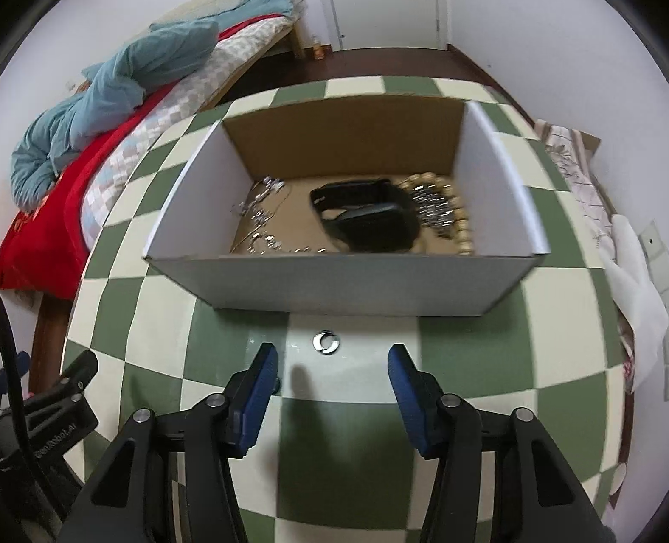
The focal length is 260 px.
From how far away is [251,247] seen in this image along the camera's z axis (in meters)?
0.183

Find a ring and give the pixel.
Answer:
[327,342]

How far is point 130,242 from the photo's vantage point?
22.2 cm

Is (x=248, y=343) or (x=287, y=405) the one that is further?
(x=248, y=343)

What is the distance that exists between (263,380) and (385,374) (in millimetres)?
71

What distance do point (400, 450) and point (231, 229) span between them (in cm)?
18.3

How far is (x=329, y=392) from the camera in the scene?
5.19 inches

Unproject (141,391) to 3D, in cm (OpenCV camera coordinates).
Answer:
(-15.0, 9.1, 14.5)

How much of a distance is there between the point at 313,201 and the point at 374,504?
0.191 metres

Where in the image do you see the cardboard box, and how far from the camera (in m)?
[346, 283], 0.109 m

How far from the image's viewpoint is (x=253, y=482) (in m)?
0.111

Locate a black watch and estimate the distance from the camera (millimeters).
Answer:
[368,219], 130 millimeters

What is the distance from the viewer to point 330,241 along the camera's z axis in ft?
0.571

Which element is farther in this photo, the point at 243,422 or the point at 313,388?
the point at 313,388

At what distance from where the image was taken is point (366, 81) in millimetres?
289

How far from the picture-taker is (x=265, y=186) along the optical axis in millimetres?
207

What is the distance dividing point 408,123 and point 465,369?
6.23 inches

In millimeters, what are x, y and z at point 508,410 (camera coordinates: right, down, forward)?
(99, 77, 108)

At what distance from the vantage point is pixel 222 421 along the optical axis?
0.202ft

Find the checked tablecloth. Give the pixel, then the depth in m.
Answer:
(461,368), 0.125 m

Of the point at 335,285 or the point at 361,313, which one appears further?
the point at 361,313
